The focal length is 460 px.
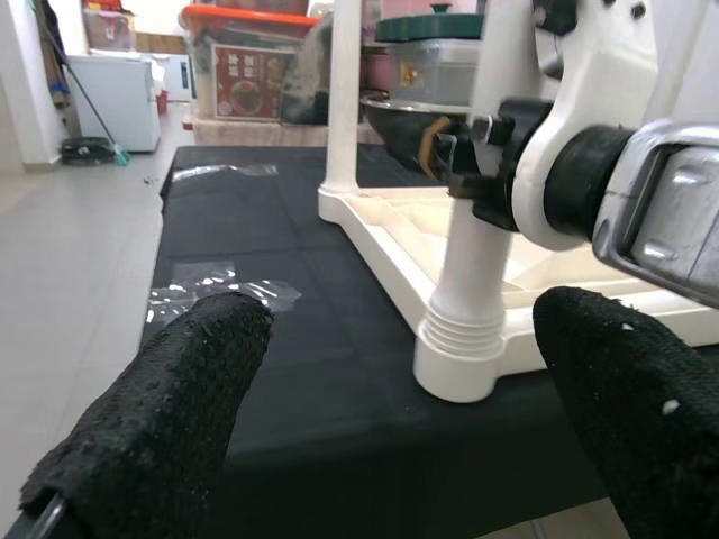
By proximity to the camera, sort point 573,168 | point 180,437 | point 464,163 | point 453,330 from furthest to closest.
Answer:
point 453,330 → point 464,163 → point 573,168 → point 180,437

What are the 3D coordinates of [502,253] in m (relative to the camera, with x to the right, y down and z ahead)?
(0.080, -0.009, 0.260)

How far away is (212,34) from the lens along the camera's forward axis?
1245mm

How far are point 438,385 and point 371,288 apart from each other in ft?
0.53

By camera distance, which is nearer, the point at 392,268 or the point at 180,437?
the point at 180,437

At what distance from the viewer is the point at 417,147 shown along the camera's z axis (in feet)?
0.79

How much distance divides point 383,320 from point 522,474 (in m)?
0.15

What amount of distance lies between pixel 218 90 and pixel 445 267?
4.045ft

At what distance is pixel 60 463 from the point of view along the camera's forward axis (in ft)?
0.18

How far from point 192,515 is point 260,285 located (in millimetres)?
371

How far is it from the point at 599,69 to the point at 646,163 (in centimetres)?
5.0

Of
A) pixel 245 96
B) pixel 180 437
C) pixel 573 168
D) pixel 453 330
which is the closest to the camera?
pixel 180 437

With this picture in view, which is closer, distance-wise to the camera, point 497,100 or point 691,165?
point 691,165

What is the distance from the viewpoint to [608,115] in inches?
7.16

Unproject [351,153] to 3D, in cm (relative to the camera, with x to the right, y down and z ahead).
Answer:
(-1.4, -14.7, 58.6)

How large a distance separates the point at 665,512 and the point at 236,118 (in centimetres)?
143.4

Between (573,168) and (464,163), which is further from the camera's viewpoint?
(464,163)

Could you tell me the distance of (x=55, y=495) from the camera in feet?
0.17

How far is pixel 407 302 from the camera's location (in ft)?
1.23

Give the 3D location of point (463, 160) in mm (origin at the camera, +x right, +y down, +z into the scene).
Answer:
(47, -50, 213)

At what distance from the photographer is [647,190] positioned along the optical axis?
0.15 metres

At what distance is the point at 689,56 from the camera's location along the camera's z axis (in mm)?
660

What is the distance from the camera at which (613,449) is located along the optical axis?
7.1cm
